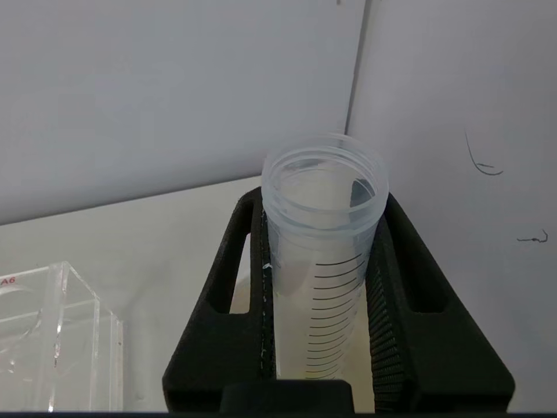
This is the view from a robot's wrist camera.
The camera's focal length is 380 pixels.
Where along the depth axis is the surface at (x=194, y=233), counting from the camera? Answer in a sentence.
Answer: It's roughly 27.4 centimeters from the lens.
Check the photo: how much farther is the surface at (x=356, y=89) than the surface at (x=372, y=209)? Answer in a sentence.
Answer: It's 18.6 centimeters deeper.
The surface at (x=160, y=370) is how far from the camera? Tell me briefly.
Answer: Somewhere near 21.4 centimeters.
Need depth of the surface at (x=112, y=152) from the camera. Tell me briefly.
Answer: Depth: 27.3 centimeters.
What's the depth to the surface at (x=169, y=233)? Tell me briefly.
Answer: Around 27.4 centimeters.
